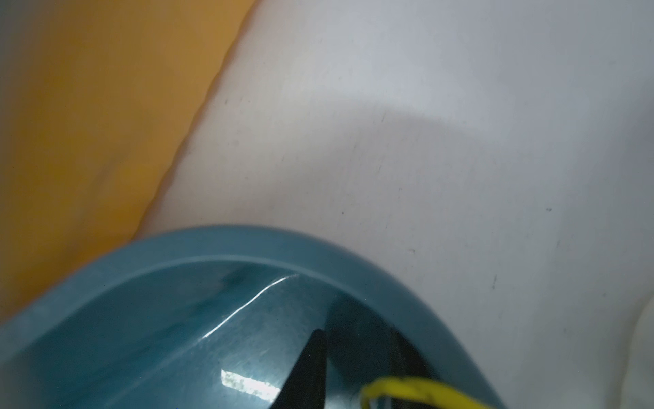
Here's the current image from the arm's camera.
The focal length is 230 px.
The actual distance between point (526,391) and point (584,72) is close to 139 mm.
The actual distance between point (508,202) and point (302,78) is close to 109 mm.
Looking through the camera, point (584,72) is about 109 mm away.
